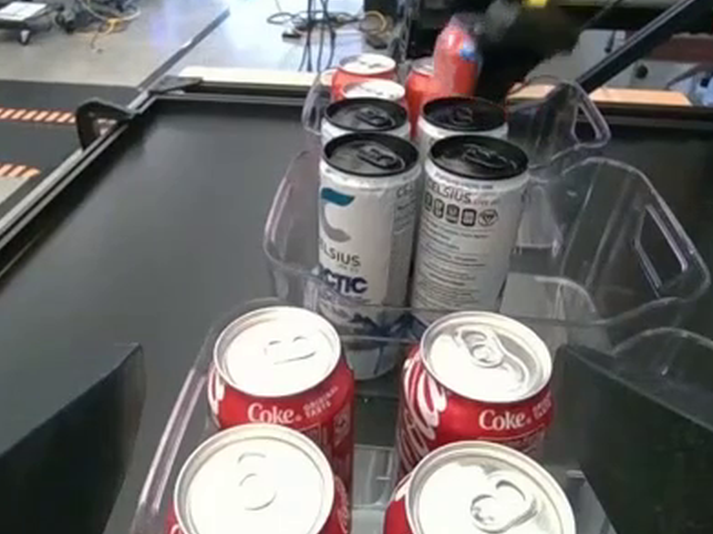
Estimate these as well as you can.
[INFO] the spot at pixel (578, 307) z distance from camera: 0.478 m
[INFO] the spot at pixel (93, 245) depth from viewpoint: 0.530 m
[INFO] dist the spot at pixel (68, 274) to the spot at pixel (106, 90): 3.195 m
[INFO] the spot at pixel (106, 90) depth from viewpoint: 3.277 m
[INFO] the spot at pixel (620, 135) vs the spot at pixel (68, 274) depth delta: 0.250 m
